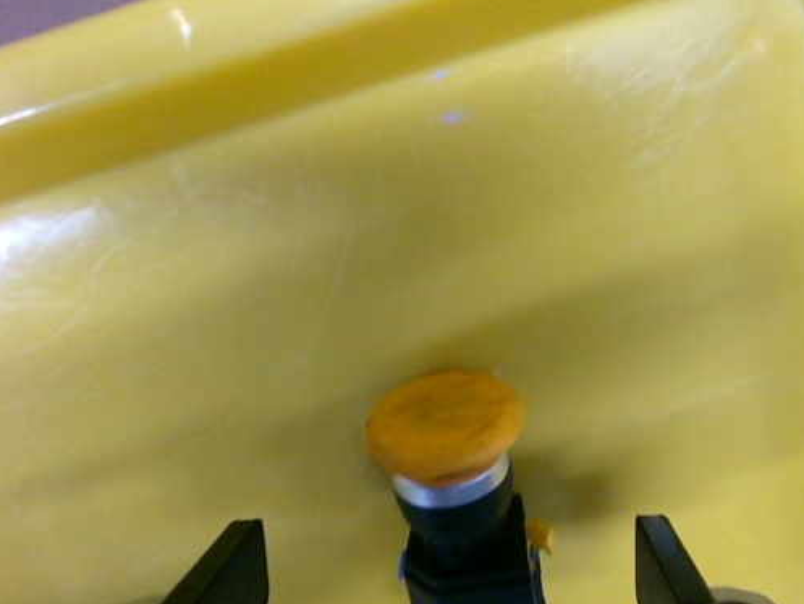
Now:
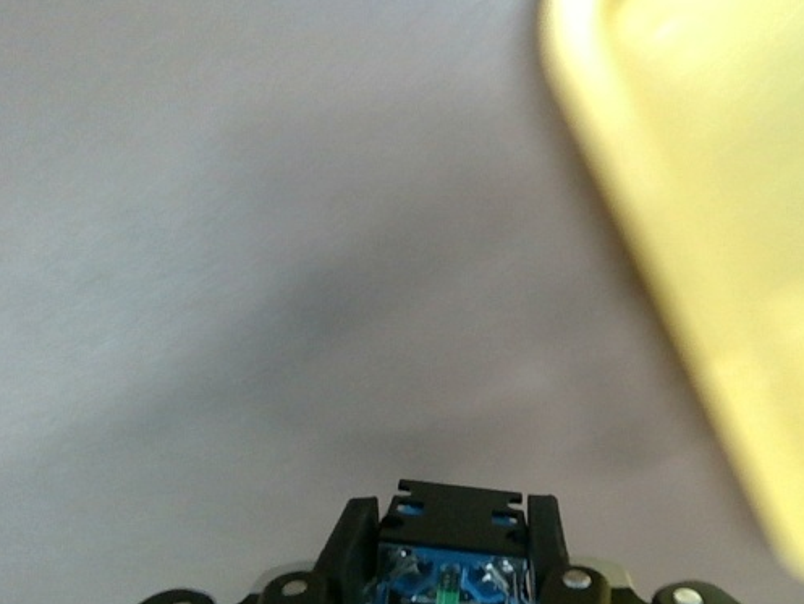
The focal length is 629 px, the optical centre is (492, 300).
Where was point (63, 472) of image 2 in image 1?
out of view
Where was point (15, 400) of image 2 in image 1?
out of view
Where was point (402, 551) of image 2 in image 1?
moved
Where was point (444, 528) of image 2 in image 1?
moved
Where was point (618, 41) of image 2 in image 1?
out of view
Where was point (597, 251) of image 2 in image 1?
out of view
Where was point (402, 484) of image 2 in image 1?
moved
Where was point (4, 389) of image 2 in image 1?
out of view
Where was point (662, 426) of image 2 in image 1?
out of view
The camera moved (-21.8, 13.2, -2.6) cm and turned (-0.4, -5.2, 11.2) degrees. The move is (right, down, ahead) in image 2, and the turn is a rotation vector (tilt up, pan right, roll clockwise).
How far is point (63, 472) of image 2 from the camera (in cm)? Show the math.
Match in image 1: out of view, so can't triangulate
Estimated depth ≈ 25.5 cm
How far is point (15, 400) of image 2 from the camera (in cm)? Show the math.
Match in image 1: out of view, so can't triangulate
Estimated depth ≈ 24.4 cm
